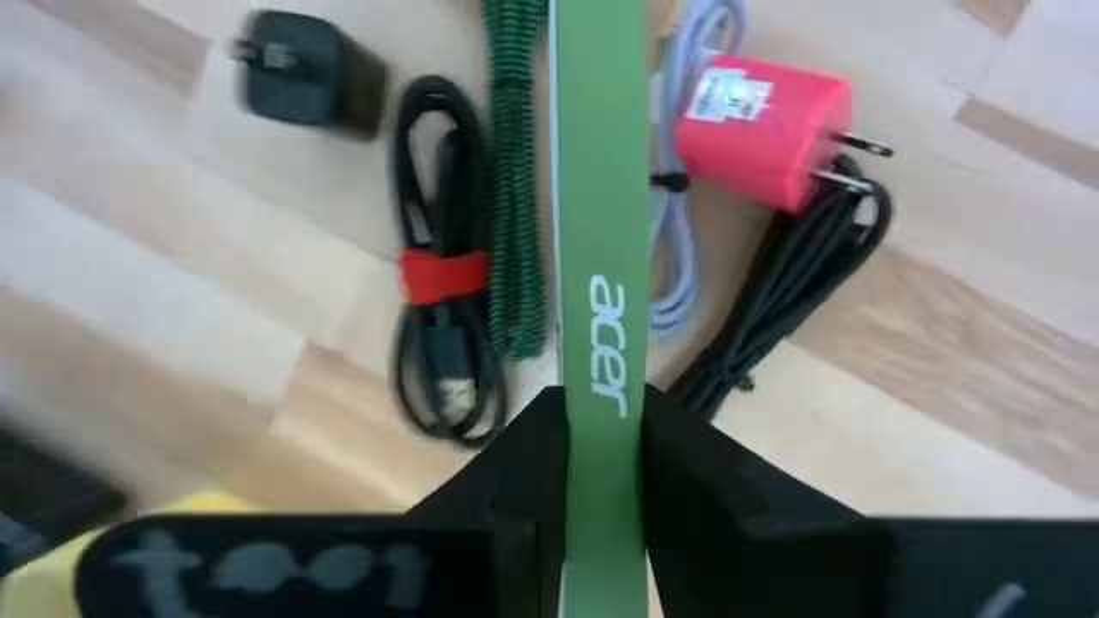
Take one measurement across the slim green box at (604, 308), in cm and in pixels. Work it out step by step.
Real size: about 1.5 cm
Opposite edges: (559, 309), (648, 308)
Apparent size = sqrt((648 - 559)^2 + (309 - 308)^2) = 89 px
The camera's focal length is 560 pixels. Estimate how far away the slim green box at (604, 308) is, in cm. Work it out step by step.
Distance from the camera = focal length * real size / apparent size = 560 * 1.5 / 89 = 9.4 cm
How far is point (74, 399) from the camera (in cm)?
24.5
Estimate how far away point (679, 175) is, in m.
0.180
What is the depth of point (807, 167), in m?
0.153
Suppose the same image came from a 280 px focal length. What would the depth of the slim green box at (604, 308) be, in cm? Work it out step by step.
Distance from the camera = focal length * real size / apparent size = 280 * 1.5 / 89 = 4.7 cm
